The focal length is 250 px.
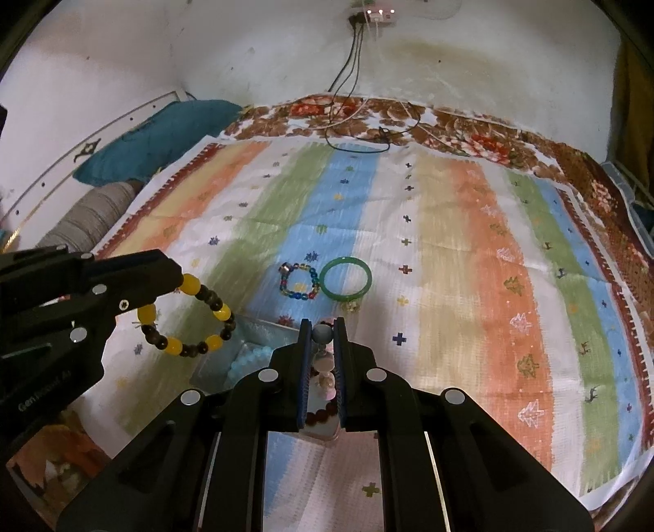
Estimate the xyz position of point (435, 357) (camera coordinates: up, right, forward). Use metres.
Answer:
(-0.104, 0.127, 0.259)

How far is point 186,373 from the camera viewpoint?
9.96 inches

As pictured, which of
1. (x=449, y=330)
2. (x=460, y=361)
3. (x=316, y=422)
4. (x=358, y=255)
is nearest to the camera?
(x=316, y=422)

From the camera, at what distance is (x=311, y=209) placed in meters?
0.464

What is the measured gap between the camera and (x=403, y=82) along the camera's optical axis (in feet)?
2.380

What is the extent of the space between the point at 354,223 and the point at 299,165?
0.881ft

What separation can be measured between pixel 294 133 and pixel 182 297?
25.69 inches

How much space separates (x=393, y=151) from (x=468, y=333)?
20.92 inches

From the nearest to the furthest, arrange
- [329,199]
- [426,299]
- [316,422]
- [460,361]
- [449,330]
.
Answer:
[316,422]
[460,361]
[449,330]
[426,299]
[329,199]

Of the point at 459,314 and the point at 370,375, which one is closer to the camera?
the point at 370,375

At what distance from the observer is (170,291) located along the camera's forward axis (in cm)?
11.0

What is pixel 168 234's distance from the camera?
0.444 m

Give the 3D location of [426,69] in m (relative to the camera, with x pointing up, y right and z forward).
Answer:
(0.725, 0.369, 0.656)

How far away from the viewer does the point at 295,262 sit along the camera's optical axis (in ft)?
1.246

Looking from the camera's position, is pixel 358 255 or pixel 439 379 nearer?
pixel 439 379

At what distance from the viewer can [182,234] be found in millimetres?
439

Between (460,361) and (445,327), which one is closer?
(460,361)

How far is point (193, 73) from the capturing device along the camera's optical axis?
83.3cm

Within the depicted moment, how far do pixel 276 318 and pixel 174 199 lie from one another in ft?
1.519

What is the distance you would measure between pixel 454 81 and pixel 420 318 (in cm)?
90.7

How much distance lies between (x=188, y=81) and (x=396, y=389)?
1.457 meters

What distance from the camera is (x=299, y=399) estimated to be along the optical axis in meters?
0.070

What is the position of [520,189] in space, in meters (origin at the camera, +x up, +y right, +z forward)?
(0.210, 0.525, 0.505)
